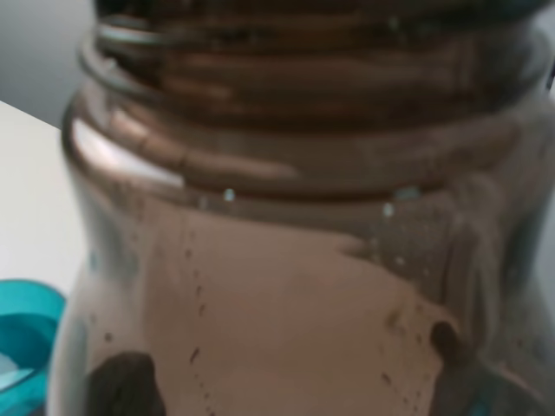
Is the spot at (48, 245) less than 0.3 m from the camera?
No

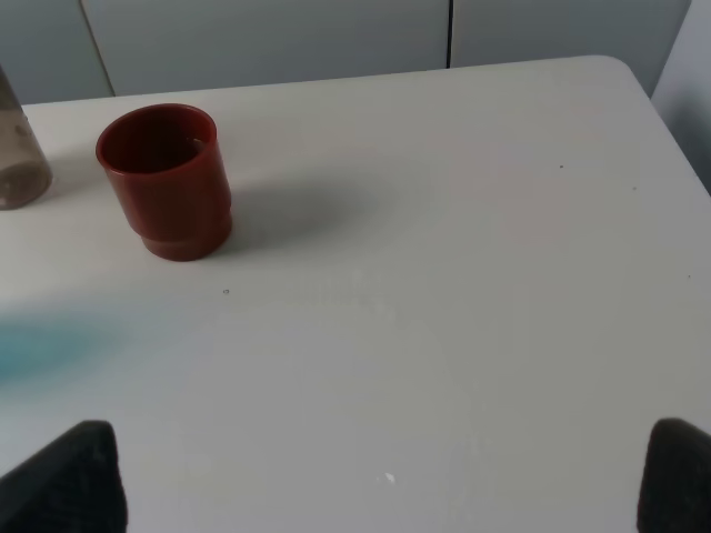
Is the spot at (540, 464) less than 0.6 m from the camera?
Yes

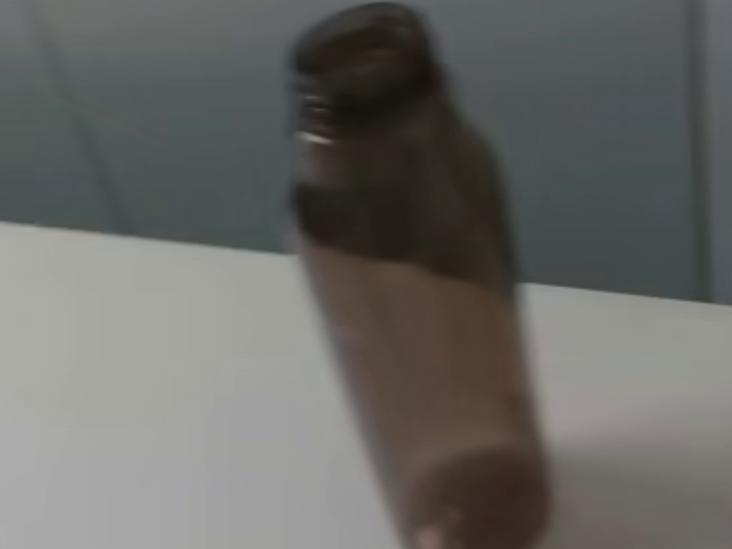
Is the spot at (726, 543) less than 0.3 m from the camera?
No

